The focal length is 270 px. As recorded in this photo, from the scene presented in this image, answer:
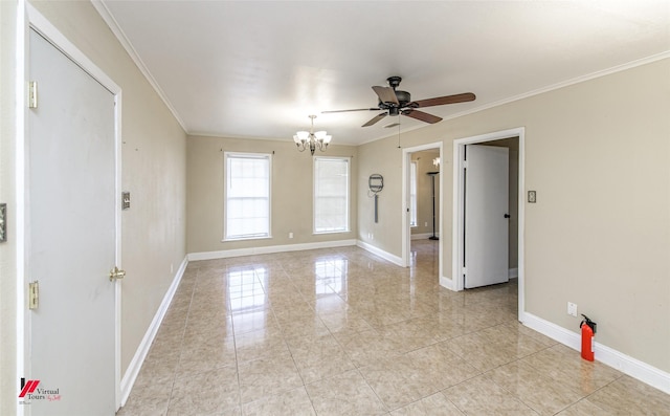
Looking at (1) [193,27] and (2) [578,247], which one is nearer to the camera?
(1) [193,27]

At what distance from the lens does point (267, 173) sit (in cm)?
600

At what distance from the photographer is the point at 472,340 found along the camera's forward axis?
2.72m

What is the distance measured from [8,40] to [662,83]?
3837mm

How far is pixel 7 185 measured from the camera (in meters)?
0.93

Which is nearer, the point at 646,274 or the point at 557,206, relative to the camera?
the point at 646,274

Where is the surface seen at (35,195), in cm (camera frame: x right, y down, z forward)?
(-117, -5, 106)

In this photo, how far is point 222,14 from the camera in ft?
5.49

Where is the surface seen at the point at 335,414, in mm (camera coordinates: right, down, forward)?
(3, 1368, 1806)

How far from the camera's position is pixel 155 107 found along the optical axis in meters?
2.87

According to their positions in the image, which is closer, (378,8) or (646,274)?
(378,8)

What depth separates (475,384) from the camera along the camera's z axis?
6.88 ft

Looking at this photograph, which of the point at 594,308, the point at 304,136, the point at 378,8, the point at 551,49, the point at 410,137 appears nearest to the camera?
the point at 378,8

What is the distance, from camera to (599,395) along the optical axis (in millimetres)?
2004

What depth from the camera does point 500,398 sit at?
76.8 inches

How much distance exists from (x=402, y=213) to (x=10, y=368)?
4.95m

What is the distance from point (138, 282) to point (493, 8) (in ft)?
10.6

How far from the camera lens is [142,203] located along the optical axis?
7.80 ft

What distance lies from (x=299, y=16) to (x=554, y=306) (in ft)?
11.5

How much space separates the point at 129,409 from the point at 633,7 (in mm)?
4038

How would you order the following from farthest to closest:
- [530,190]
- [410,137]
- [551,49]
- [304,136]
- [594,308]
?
[410,137]
[304,136]
[530,190]
[594,308]
[551,49]

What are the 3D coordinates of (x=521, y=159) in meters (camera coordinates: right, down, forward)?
(2.11, -0.54, 3.07)

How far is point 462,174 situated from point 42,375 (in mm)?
4279
